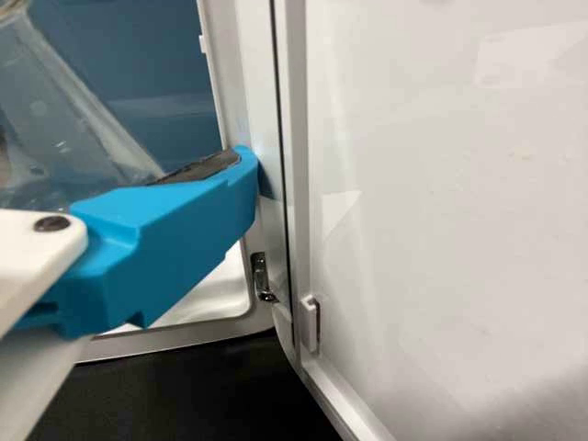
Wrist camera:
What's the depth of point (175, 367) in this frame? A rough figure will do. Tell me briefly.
Somewhere near 24 centimeters.
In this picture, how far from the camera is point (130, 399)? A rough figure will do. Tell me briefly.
About 23 centimeters.
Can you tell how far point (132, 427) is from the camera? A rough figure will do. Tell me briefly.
Maybe 22 centimeters.
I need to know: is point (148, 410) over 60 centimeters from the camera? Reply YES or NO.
NO
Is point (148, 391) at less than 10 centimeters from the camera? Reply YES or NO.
NO
